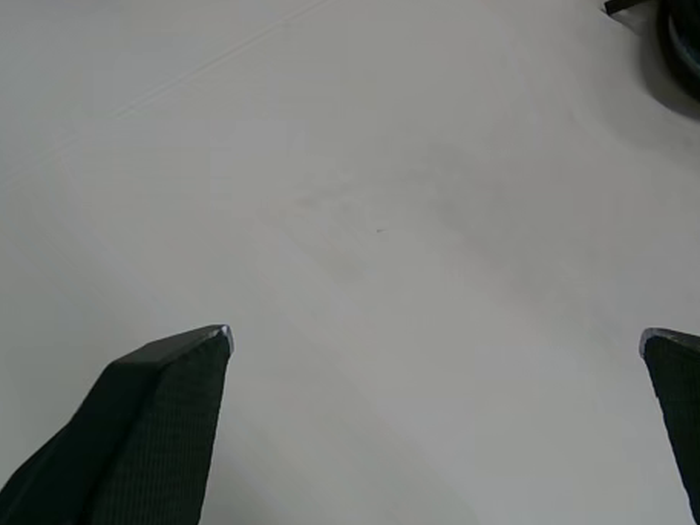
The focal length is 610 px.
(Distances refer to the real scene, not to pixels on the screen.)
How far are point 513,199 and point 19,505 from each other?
0.795 ft

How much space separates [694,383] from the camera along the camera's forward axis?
0.272 feet

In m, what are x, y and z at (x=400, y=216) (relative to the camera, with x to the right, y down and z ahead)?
(0.023, -0.020, 0.272)

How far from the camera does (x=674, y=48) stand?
0.288 meters

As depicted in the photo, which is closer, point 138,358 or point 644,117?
point 138,358

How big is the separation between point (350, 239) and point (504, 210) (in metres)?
0.070

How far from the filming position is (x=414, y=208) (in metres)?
0.273

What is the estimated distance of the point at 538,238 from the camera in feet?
0.843

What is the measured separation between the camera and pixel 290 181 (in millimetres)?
292

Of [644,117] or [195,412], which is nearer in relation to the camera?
[195,412]

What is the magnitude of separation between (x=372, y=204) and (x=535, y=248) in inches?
2.97

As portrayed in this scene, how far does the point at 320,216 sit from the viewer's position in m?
0.278

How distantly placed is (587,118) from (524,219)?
0.241 feet

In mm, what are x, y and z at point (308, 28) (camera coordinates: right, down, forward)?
(-23, -134, 352)

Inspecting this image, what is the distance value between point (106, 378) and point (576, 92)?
0.291m

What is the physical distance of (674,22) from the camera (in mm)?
289

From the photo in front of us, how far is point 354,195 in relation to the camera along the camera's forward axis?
0.282 meters

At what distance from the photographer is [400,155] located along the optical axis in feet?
0.956

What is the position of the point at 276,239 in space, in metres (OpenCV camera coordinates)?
(-0.033, -0.010, 0.274)

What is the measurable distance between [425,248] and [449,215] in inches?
0.81
